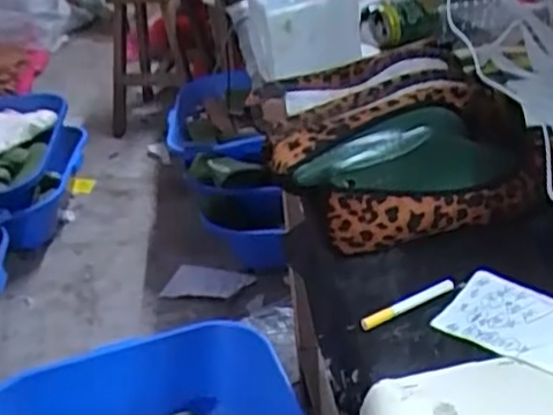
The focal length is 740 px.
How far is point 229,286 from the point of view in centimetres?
174.0

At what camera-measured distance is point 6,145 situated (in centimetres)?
201.6

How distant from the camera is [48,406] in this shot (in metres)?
1.36

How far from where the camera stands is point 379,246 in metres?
0.61

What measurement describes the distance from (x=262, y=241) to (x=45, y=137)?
81.6 cm

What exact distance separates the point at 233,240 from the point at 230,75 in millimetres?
529

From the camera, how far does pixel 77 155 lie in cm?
220.4

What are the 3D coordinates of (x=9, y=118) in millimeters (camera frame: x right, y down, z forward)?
(-752, -252, 2132)

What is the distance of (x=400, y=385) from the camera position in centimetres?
47.9

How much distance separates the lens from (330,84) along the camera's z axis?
80.8 centimetres

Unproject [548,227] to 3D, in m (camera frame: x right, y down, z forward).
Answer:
(0.226, 0.017, 0.605)

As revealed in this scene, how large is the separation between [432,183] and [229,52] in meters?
1.35

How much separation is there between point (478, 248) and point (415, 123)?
11.8cm

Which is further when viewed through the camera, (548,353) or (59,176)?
(59,176)

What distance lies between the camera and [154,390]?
136.7cm

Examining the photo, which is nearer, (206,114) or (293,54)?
(293,54)

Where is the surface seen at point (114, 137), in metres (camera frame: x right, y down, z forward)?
(-0.569, -0.246, 2.641)

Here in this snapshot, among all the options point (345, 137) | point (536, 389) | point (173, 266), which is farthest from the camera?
point (173, 266)

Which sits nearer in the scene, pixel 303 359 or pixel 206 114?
pixel 303 359

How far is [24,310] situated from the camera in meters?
1.80

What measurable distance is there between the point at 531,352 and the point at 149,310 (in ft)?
4.52

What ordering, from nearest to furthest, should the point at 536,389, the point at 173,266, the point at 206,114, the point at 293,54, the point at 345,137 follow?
the point at 536,389, the point at 345,137, the point at 293,54, the point at 173,266, the point at 206,114

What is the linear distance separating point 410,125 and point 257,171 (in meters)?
1.01
